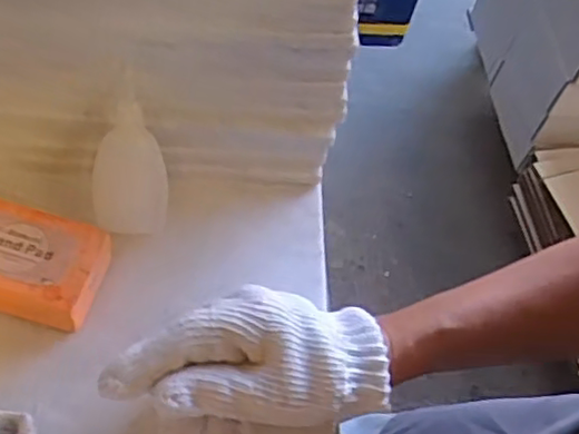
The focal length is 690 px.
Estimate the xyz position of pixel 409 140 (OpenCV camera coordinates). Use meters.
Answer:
(0.244, -0.152, 1.497)

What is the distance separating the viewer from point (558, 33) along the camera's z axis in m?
1.322

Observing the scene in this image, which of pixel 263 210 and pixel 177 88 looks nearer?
pixel 177 88

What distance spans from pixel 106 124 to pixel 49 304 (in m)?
0.128

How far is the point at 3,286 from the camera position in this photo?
38.7 centimetres

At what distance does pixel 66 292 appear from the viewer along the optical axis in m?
0.386

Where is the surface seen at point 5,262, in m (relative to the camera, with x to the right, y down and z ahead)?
(-0.166, 0.027, 0.393)

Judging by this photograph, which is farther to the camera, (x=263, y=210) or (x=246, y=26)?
(x=263, y=210)

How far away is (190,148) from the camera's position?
1.532ft

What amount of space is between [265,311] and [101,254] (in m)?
0.128

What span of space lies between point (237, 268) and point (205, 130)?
92 mm

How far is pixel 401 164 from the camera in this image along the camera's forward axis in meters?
1.463

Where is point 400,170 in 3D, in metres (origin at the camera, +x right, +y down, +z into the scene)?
(0.221, -0.088, 1.459)

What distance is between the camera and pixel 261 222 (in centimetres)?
47.8

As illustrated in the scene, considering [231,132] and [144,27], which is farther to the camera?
[231,132]

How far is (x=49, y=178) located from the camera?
474 millimetres

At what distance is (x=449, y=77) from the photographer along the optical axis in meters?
1.639

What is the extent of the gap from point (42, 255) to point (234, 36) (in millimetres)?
168

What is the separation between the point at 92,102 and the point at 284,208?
0.469 ft

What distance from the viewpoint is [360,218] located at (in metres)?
1.404
